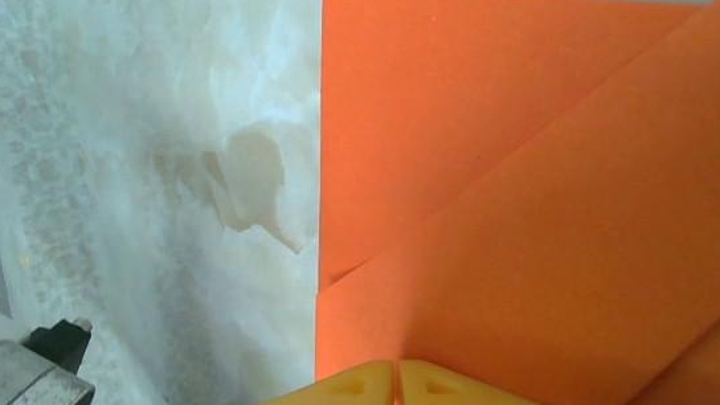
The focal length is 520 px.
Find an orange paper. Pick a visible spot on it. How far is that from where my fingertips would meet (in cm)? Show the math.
Where the fingertips would meet: at (399, 384), depth ≈ 9.3 cm
Orange paper: at (573, 271), depth ≈ 6.7 cm
Forward = object depth - fingertip depth = 6.7 - 9.3 = -2.6 cm
Right of the fingertips ≈ 2.2 cm
Down from the fingertips ≈ -2.5 cm
Total distance = √(forward² + right² + down²) = √((-2.6)² + 2.2² + (-2.5)²) = 4.2 cm
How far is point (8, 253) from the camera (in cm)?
46.1
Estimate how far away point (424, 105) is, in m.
0.079
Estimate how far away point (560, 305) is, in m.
0.069
